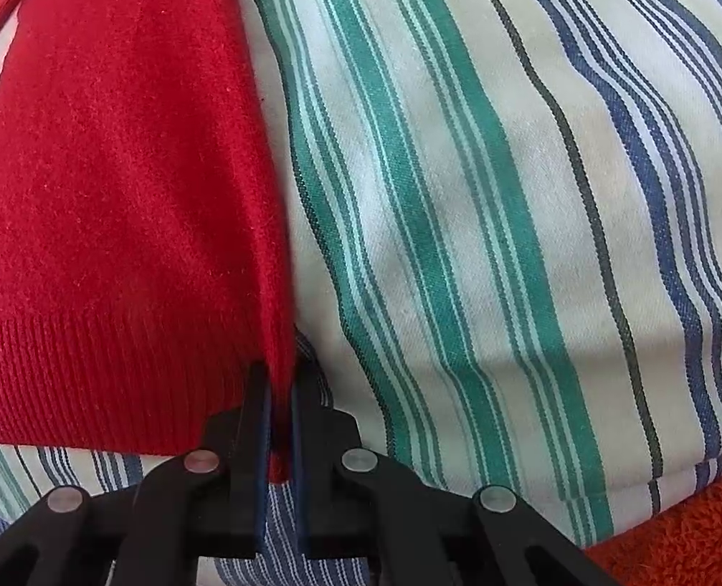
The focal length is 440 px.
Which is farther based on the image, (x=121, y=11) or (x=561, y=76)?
(x=121, y=11)

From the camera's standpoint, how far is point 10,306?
114mm

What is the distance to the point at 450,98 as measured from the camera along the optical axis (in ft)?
0.27

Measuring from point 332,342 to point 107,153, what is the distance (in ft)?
0.28

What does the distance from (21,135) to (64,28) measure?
0.05 m

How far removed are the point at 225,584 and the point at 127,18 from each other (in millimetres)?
192

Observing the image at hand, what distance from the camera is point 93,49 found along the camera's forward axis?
11.8 centimetres

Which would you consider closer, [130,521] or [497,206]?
[130,521]

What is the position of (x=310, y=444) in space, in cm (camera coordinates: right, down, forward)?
(-0.9, 3.0, 8.2)

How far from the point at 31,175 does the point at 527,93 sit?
0.15 metres

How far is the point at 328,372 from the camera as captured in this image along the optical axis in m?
0.10

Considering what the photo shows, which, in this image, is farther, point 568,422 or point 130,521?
point 568,422

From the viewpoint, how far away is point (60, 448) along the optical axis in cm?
11.4

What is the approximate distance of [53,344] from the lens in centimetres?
10.9

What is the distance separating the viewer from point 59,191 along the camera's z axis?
0.11 metres

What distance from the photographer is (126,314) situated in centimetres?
10.5

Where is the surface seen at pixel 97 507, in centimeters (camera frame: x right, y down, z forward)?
(-4.5, 4.0, 6.2)

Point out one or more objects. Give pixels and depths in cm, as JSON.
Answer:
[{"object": "sweater", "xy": [77, 213], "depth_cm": 11.2}]
